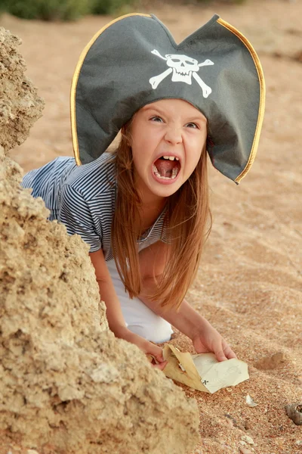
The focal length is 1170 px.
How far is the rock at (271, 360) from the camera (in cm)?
194.9
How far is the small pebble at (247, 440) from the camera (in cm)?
172.3
